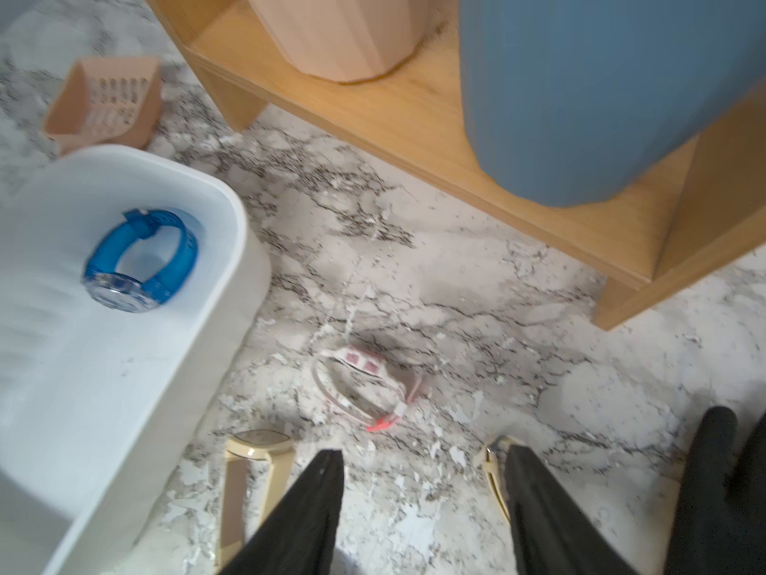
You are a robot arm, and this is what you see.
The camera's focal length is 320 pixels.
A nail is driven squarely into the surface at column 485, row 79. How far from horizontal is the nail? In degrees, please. 7 deg
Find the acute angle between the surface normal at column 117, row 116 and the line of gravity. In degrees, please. 5 deg
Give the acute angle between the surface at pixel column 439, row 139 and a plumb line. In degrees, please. 88 deg
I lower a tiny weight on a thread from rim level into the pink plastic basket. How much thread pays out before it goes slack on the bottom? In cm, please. 2.1cm
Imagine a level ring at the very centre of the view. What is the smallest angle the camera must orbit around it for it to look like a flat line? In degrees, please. 68 deg
